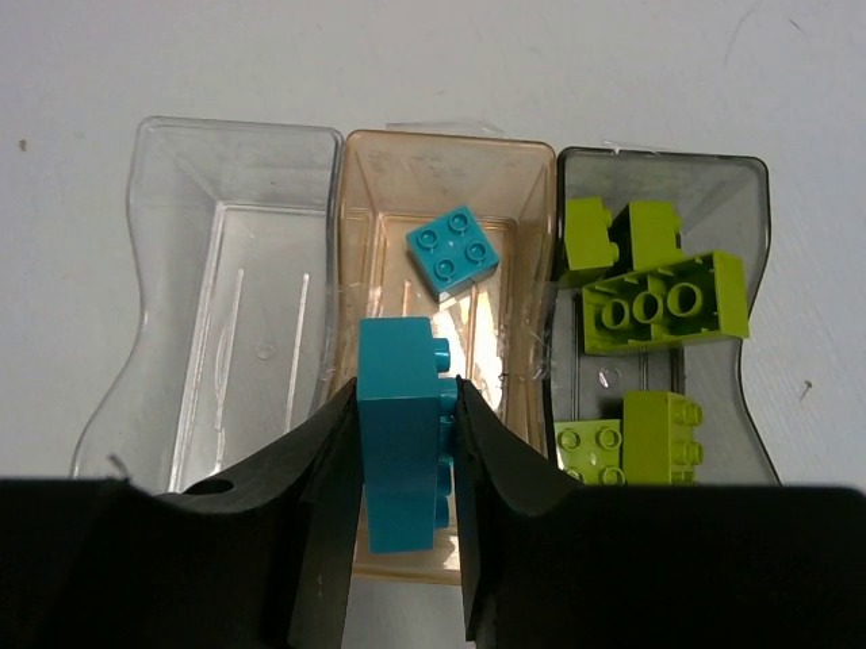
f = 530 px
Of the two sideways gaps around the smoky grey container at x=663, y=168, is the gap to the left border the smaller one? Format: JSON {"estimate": "no"}
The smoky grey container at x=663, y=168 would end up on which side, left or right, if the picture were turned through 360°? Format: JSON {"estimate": "right"}
